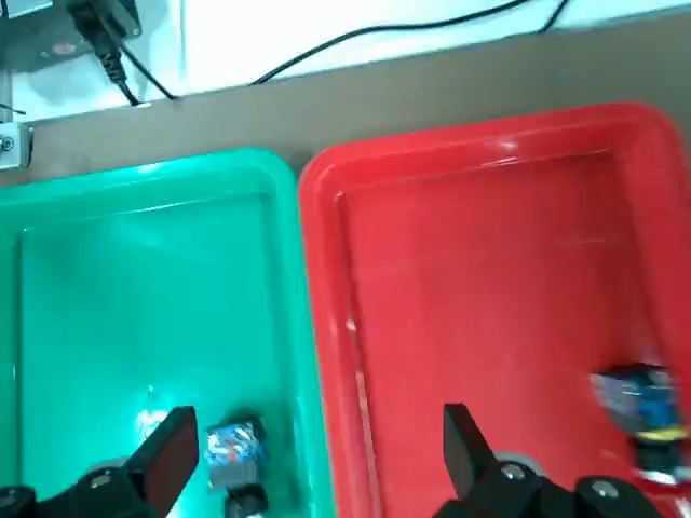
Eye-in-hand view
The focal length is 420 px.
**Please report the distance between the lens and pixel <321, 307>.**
approximately 28.5 cm

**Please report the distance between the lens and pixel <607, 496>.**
approximately 8.5 cm

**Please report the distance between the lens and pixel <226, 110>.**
approximately 34.4 cm

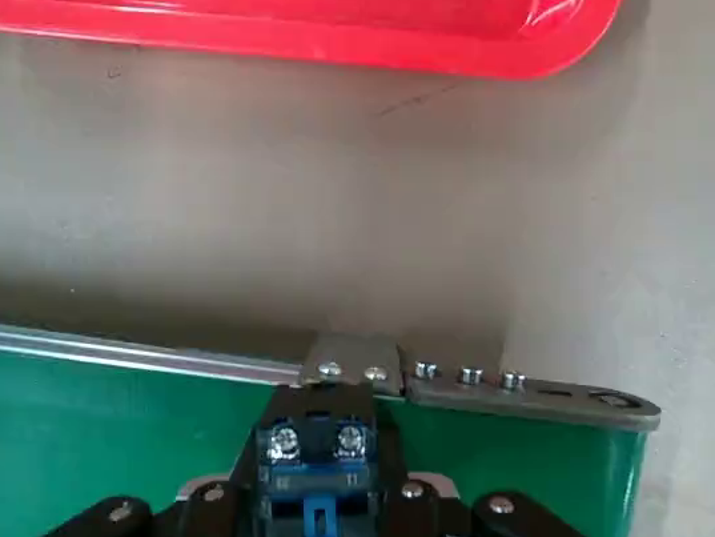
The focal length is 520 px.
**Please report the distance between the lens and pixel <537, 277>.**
approximately 22.3 cm

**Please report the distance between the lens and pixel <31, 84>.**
approximately 22.6 cm

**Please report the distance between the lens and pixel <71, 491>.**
approximately 17.4 cm

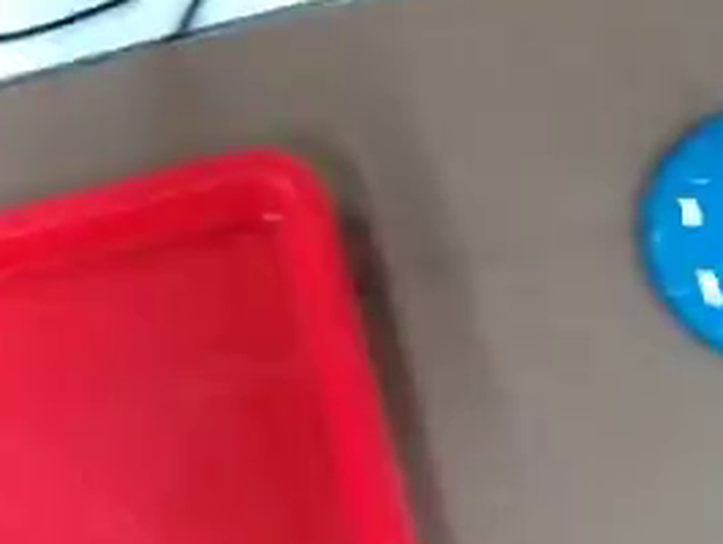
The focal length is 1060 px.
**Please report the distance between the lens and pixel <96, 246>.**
approximately 54.7 cm

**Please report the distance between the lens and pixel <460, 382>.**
approximately 55.4 cm

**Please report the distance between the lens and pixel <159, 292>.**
approximately 55.1 cm

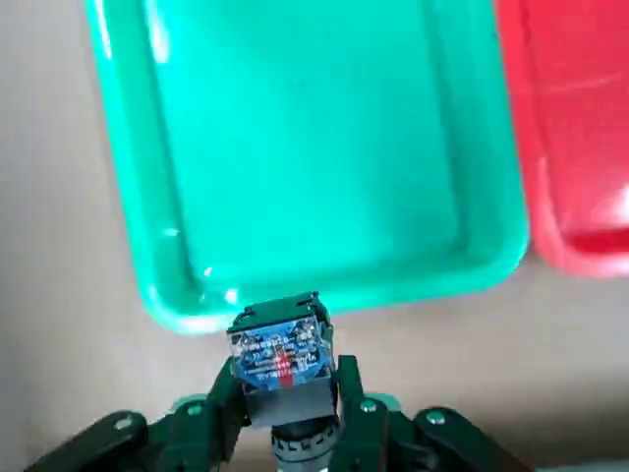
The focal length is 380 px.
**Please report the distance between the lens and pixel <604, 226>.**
approximately 26.0 cm

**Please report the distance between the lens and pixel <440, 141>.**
approximately 26.9 cm

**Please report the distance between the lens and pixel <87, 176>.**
approximately 30.3 cm

